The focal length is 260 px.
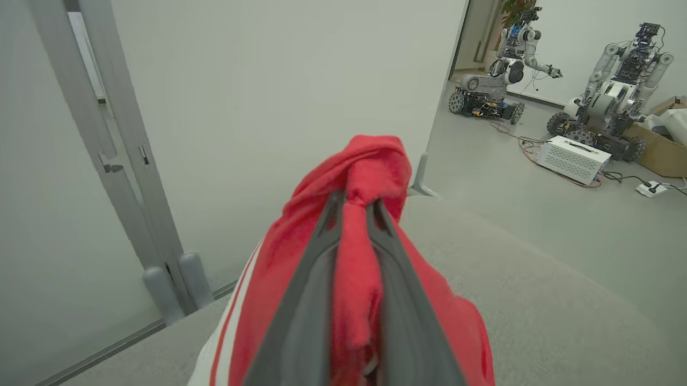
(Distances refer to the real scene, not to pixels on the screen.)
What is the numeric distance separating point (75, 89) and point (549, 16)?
3.67 meters

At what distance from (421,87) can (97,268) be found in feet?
3.24

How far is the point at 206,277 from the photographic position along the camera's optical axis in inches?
25.61

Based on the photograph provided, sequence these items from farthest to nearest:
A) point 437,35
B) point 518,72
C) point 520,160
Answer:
point 518,72 > point 520,160 > point 437,35

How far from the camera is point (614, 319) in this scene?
38.6cm

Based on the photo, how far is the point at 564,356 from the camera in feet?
1.07

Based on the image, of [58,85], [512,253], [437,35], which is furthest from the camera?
[437,35]

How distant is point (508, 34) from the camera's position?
2.34 metres

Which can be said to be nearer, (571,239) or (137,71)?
(137,71)

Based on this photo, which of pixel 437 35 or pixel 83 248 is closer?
pixel 83 248

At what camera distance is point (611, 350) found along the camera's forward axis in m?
0.34

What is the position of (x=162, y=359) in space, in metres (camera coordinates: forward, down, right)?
(0.290, 0.204, -0.208)

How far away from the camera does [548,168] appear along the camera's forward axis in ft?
5.61

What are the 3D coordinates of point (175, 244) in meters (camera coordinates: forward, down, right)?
(0.559, 0.131, -0.364)

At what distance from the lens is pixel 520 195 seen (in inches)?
57.68

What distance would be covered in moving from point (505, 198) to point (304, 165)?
122.7cm

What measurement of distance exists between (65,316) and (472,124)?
269.4 cm

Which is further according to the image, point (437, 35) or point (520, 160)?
point (520, 160)

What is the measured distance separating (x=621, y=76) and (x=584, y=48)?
702 mm

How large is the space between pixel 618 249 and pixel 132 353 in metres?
1.69

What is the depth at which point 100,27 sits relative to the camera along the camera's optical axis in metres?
0.34

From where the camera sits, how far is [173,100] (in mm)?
437

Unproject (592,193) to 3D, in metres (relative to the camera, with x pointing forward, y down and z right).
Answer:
(1.575, 0.059, 1.550)
